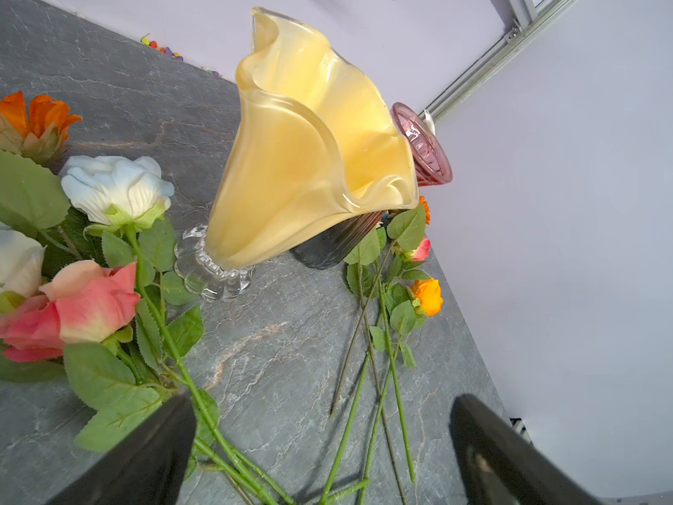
**For an observer opposite the camera and looking at it, does the yellow vase appear to the left of the pink rose located at (85,306)?**
yes

**From the camera's view, the yellow vase is not on which side of the pink rose located at (85,306): left or right?**
left

**Scanning upward from the bottom edge of the image, which of the yellow vase or the pink rose located at (85,306) do you hit last?**
the yellow vase

